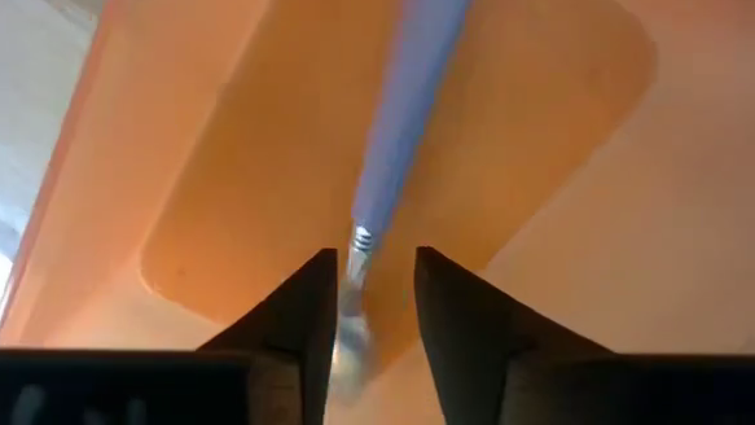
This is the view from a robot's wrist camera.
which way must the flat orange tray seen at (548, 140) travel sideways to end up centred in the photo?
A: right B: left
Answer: B
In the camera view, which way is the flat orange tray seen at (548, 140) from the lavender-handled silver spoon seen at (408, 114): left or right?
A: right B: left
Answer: A
